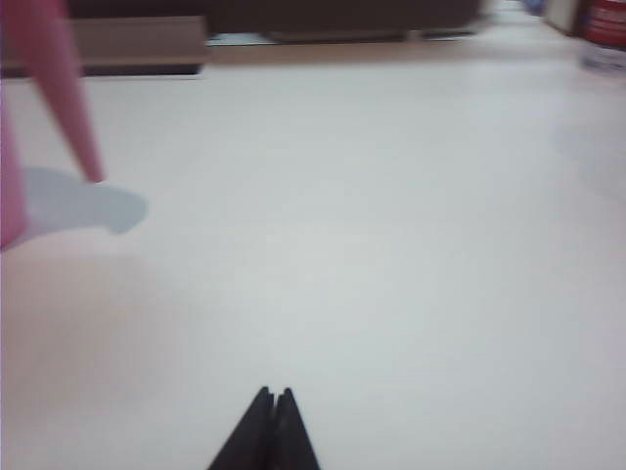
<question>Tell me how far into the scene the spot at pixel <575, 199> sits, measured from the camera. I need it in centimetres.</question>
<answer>I'd say 36.4 centimetres.</answer>
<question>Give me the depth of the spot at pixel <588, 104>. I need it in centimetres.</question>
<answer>Close to 51.7 centimetres.</answer>
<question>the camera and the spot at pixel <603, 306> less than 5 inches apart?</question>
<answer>No</answer>
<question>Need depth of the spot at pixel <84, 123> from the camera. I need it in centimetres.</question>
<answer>It's 26.9 centimetres away.</answer>
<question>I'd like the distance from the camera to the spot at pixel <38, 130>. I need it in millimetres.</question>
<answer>Approximately 476 millimetres.</answer>
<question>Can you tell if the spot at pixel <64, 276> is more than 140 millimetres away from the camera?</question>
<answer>Yes</answer>
